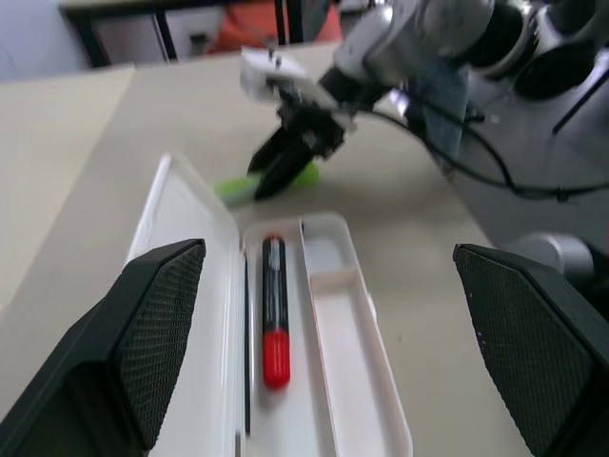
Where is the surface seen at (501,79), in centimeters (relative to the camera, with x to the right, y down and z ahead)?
(17.4, -13.2, 32.5)

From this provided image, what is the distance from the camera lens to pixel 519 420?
0.073 m

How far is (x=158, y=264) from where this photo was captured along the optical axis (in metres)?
0.075

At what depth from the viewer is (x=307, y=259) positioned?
1.010ft

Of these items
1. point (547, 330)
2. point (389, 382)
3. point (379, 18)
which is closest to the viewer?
point (547, 330)

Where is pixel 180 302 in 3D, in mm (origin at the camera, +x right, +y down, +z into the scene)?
(-28, 16, 84)

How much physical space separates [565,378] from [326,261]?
0.807ft

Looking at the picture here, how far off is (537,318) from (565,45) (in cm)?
32.3

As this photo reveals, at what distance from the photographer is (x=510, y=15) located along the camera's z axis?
0.958 feet

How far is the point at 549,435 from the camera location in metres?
0.065

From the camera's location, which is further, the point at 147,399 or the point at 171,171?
the point at 171,171

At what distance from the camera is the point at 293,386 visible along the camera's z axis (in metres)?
0.235

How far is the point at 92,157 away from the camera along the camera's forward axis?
47.9cm

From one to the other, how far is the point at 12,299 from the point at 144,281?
13.34 inches

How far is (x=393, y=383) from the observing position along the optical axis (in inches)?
8.71

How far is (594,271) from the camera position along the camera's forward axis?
15.66 inches

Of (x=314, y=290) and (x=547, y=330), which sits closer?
(x=547, y=330)

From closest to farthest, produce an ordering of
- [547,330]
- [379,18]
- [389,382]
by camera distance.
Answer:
[547,330] → [389,382] → [379,18]

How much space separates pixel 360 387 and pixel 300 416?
0.134 ft

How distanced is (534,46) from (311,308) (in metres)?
0.278

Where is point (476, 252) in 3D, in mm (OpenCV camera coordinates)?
(43, 6, 94)

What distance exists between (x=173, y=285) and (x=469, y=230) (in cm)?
30.8
